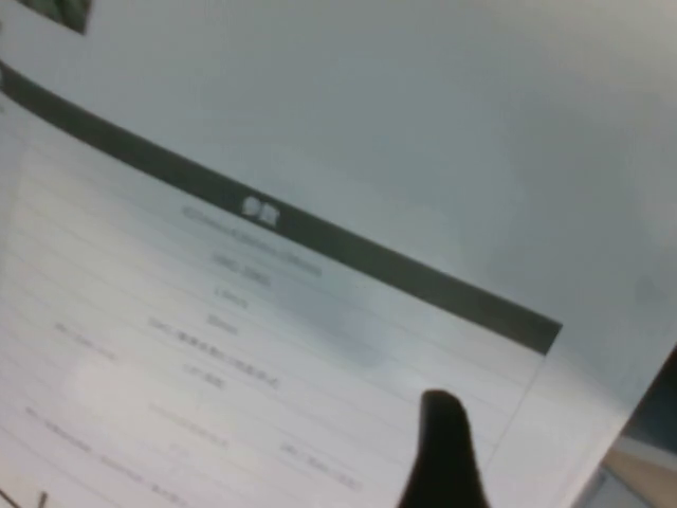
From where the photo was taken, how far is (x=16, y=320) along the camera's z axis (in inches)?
7.67

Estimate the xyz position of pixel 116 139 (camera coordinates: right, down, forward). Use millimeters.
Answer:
(-56, -33, 166)

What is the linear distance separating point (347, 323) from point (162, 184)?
0.194 feet

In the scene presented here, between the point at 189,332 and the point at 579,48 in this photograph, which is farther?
the point at 189,332

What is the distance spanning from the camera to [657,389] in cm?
12.7

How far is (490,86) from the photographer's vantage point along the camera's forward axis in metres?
0.13

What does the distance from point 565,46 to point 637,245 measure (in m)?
0.04

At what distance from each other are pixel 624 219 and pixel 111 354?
0.14 meters

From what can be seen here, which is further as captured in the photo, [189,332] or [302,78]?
[189,332]

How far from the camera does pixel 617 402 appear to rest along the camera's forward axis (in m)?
0.13

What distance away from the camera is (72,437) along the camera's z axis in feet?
0.64

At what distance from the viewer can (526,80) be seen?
12.5 centimetres

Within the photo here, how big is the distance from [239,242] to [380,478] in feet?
0.22

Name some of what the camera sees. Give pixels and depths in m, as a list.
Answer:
- page [266, 319]: 0.160 m

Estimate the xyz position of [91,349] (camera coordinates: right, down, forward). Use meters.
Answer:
(-0.070, 0.024, 0.185)

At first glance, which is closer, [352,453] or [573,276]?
[573,276]

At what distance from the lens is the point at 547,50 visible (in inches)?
4.83

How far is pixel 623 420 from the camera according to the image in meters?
0.13
